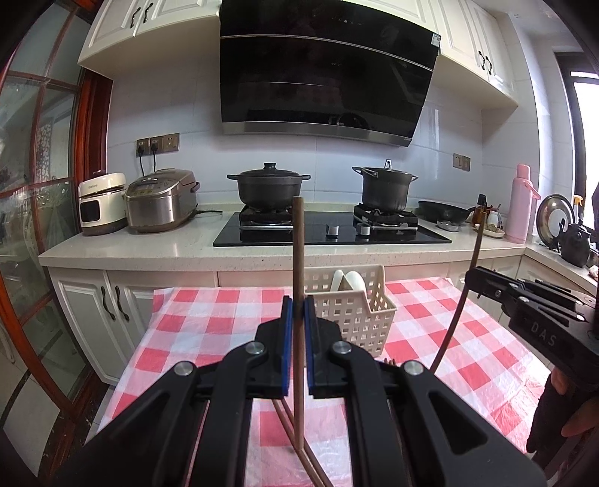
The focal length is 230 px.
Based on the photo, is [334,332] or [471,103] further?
[471,103]

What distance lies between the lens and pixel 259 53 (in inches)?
25.16

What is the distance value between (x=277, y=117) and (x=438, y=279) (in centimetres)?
88.1

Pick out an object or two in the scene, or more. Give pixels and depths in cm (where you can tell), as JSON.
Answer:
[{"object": "pink flask", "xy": [522, 204]}, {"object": "rice cooker", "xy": [161, 200], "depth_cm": 68.3}, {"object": "white slotted basket", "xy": [359, 318], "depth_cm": 32.0}, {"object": "black hob", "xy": [330, 232], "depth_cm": 68.3}, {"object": "brown wooden chopstick", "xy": [298, 262]}]

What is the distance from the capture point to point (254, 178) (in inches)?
28.21

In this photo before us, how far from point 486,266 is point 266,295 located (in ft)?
2.87

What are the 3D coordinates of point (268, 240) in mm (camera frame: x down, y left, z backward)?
(-18, 85, -654)

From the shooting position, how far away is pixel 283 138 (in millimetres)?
1020

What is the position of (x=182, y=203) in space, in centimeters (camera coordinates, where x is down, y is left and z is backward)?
(-15.9, 43.4, -77.9)

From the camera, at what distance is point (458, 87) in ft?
3.20

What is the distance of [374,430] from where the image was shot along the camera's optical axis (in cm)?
4.0

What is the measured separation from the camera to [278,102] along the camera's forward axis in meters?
0.82

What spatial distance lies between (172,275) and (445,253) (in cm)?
81.2

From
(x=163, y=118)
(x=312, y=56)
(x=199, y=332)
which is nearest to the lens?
(x=199, y=332)

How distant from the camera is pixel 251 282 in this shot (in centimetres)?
58.9

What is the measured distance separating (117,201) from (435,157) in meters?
1.65

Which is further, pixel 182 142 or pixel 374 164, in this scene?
pixel 374 164

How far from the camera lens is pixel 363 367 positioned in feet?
0.21
